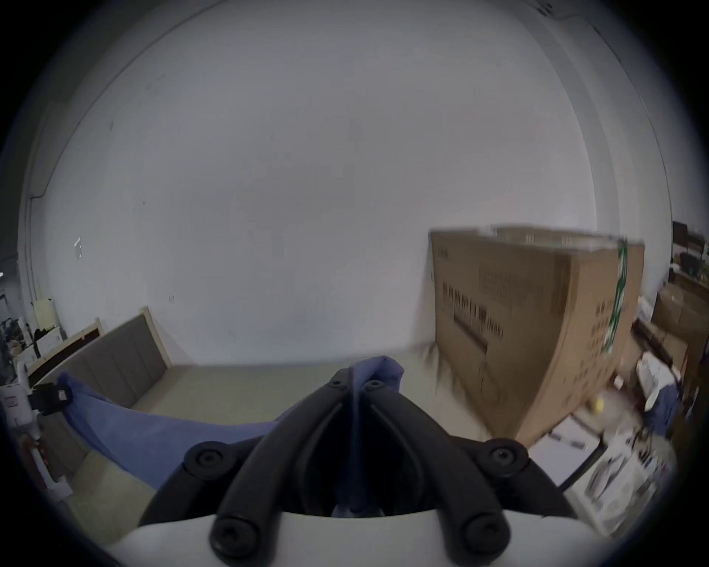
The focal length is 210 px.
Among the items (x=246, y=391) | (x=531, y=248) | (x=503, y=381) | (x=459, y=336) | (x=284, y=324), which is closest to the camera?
(x=531, y=248)

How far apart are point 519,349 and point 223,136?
1.227m

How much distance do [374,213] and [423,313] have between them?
46.4 centimetres

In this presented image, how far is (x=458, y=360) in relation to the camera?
2.112 feet

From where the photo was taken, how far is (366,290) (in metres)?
0.836

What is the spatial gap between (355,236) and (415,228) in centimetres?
23.6

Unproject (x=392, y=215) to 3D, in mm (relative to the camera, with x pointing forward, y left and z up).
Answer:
(762, -145, 259)

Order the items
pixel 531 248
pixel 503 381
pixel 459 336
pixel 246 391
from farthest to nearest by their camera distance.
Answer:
pixel 246 391
pixel 459 336
pixel 503 381
pixel 531 248

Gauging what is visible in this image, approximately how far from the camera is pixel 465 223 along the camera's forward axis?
0.771 metres

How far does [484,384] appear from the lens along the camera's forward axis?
1.505 ft

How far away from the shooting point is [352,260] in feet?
2.635

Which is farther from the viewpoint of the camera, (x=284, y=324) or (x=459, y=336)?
(x=284, y=324)

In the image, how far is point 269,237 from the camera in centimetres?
76.9

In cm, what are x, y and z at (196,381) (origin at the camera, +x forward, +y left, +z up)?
(75.6, 76.2, -47.1)

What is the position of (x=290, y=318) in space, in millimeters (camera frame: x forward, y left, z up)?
(858, 270, -148)

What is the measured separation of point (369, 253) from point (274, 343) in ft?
1.904

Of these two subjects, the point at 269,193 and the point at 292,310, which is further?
the point at 292,310

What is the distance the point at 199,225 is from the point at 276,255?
1.325 feet

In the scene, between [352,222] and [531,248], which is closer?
[531,248]

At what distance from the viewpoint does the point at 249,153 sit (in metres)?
0.677

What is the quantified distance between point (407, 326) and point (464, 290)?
371mm

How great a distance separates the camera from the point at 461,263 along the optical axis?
56.7 centimetres

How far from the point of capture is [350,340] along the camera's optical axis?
89.1 cm
